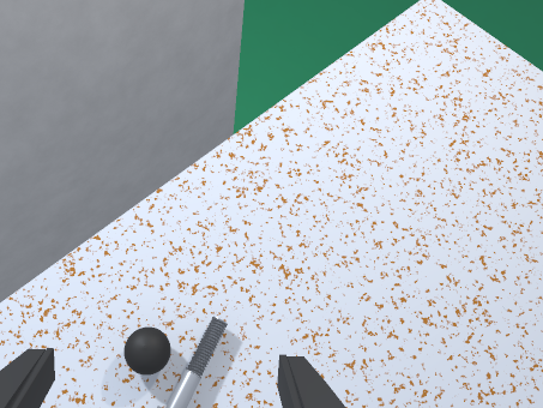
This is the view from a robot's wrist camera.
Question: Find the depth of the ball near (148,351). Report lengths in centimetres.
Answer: 40.0 cm.

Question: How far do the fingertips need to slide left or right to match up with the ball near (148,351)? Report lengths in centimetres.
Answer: That's 3.6 cm left.

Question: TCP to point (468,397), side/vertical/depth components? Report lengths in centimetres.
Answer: 23.8 cm right, 17.0 cm down and 23.6 cm forward, gripper frame.

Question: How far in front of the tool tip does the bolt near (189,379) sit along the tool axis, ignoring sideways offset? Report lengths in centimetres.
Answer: Approximately 22.8 cm.

